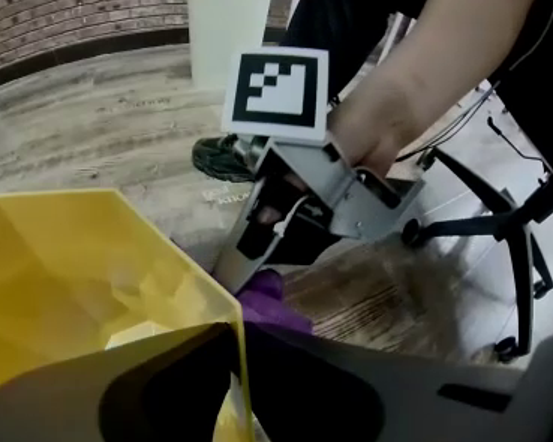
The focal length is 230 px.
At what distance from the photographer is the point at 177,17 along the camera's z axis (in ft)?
3.005

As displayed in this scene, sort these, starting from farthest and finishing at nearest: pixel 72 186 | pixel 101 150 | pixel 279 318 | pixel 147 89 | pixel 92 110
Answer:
pixel 147 89, pixel 92 110, pixel 101 150, pixel 72 186, pixel 279 318

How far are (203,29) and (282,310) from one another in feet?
2.770

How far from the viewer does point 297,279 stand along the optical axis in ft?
1.389

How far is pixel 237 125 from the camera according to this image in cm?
13.1

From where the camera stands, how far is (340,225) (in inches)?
6.64

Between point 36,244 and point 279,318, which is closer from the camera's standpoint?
point 36,244

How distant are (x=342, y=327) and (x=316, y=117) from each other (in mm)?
379

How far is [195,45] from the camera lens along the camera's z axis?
2.062ft

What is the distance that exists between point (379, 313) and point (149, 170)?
1.956ft

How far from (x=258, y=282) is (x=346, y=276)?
0.304 metres

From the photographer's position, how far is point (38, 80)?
0.622 metres

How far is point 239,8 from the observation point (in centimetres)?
55.6

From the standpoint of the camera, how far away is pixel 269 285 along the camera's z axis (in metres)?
0.201

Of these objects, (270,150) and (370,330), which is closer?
(270,150)

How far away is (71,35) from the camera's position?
66.3 centimetres

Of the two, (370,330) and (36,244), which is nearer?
(36,244)

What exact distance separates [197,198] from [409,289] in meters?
0.512

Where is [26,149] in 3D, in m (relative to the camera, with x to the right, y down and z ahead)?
(-0.740, -0.221, 0.408)

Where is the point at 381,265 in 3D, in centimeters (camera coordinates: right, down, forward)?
(23.4, 9.9, 49.1)

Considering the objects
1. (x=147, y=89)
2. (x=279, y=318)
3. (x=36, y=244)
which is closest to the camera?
(x=36, y=244)

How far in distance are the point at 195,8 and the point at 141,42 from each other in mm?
721

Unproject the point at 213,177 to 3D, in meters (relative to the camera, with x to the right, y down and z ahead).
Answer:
(-0.145, -0.103, 0.506)
